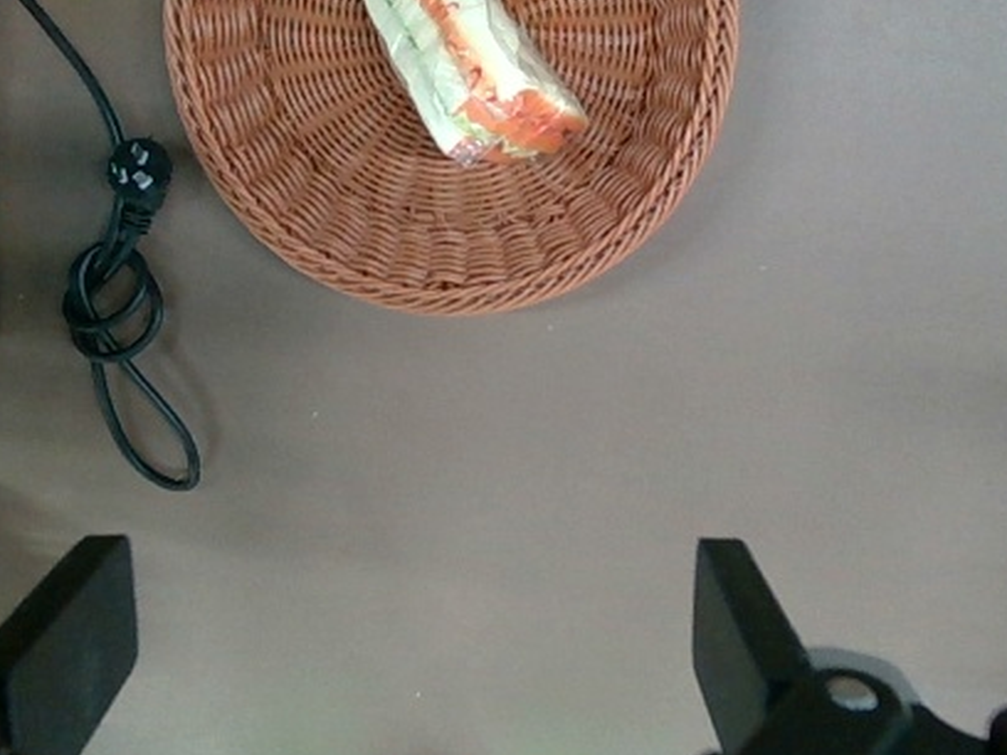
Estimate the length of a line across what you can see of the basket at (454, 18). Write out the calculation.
Physical size ≈ 28.8 cm
Edge pixels: (166, 18), (736, 18)
Size in the image = 736 − 166 = 570 px
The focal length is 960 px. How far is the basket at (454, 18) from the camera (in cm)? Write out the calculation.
Depth = focal length × physical size / size in the image = 960 × 28.8 / 570 = 48.5 cm
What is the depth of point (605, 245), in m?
0.499
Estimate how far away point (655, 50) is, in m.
0.514
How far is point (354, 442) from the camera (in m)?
0.602
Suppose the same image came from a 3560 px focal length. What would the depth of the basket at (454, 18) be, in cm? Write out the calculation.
Depth = focal length × physical size / size in the image = 3560 × 28.8 / 570 = 179.9 cm
